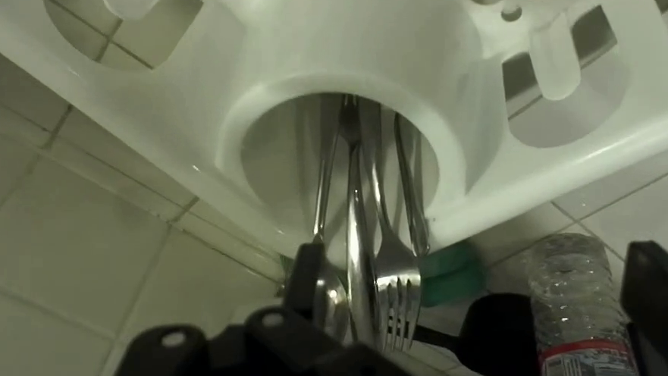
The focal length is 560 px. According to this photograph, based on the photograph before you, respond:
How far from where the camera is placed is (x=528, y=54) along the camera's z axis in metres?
0.312

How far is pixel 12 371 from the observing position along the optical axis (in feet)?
1.199

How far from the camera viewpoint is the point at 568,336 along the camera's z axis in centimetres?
36.8

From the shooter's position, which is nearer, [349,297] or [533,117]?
[349,297]

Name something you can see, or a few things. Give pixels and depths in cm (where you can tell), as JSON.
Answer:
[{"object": "bottle", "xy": [572, 296], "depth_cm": 39.9}, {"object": "fork", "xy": [399, 264], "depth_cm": 28.5}, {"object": "spoon", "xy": [333, 306]}]

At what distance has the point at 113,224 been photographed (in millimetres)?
457

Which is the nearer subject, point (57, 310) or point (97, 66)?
point (97, 66)

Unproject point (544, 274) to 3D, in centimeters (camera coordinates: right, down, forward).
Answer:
(16.3, 6.7, 41.9)

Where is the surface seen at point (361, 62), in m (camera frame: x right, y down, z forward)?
(0.012, -0.055, 0.244)

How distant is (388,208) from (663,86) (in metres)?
0.141

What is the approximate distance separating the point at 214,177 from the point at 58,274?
0.203m

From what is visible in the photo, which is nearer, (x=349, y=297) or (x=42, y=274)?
(x=349, y=297)

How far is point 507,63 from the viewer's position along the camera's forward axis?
326 mm

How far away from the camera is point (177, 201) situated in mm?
475

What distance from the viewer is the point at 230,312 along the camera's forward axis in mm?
483

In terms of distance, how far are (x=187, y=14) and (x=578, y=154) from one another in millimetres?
241

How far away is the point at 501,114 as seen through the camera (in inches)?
11.13

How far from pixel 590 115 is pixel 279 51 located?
0.207 metres
